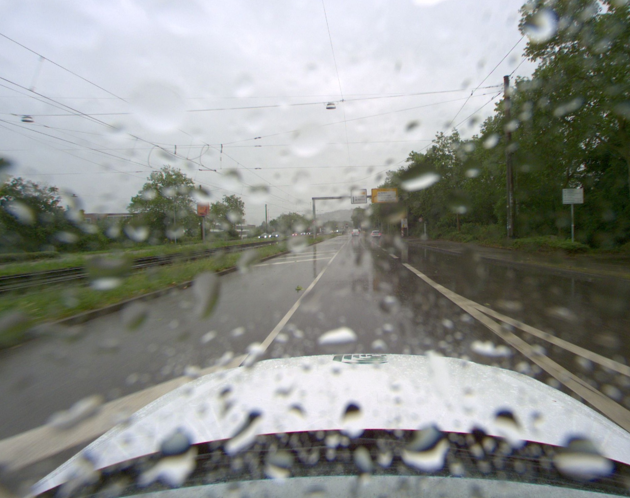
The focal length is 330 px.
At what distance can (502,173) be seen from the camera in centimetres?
3056

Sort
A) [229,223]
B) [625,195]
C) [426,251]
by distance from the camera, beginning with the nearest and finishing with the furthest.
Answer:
1. [625,195]
2. [426,251]
3. [229,223]

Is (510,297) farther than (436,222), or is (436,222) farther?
(436,222)

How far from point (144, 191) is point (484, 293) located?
196 ft

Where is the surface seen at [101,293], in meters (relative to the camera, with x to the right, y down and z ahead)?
(-4.26, 0.86, 7.32)

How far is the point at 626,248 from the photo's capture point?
17529 millimetres

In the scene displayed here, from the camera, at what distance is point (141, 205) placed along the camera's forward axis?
57.5 metres

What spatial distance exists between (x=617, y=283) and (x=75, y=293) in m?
13.4

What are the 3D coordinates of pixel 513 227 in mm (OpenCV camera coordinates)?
(13401, -1406, 20444)

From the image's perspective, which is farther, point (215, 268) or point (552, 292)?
point (215, 268)

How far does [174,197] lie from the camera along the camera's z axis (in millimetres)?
58749

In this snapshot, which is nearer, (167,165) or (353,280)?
(353,280)

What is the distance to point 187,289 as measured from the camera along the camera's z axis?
9.51 metres

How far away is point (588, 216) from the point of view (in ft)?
73.7

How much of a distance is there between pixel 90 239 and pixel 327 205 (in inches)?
1287

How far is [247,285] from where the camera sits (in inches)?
374

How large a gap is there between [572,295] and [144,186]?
61507 mm

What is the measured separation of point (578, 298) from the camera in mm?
6465

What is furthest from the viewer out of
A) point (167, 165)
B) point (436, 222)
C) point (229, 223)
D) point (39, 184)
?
point (229, 223)

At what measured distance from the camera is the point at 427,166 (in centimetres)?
3258

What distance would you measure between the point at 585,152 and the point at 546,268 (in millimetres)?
22345

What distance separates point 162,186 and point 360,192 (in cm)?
3671

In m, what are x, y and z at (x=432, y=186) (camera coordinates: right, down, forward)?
(12.24, -6.34, 32.15)
